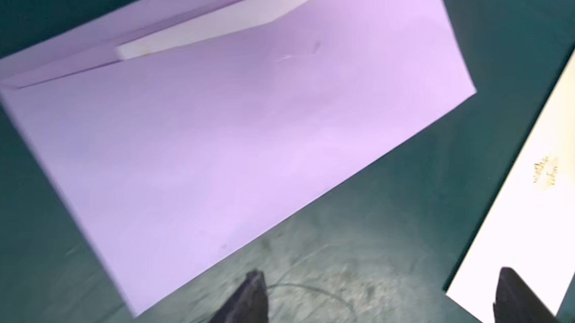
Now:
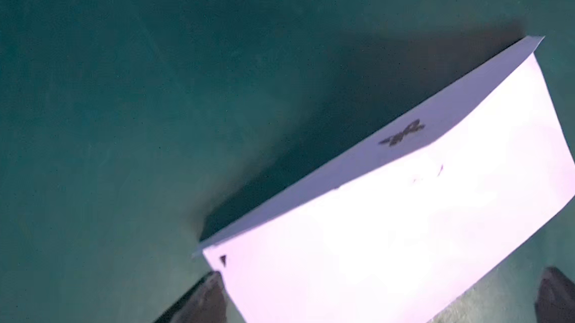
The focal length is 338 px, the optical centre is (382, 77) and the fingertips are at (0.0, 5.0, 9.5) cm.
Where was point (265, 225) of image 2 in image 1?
[75, 64]
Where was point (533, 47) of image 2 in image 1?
out of view
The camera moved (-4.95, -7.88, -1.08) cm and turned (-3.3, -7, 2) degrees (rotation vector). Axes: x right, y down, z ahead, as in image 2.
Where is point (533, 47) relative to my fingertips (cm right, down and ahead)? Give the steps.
Same point in image 1: out of view, so can't triangulate
Depth by eye ≈ 21.4 cm
Right of the camera = (x - centre x) * depth / focal length = (533 - 382) * 21.4 / 338 = 9.6 cm
Down from the camera = (y - centre y) * depth / focal length = (47 - 77) * 21.4 / 338 = -1.9 cm
From the fingertips = (right, down, depth) - fingertips = (9.6, -1.9, 21.4) - (0.0, 5.0, 9.5) = (9.6, -6.9, 11.9) cm
Between the fingers? no
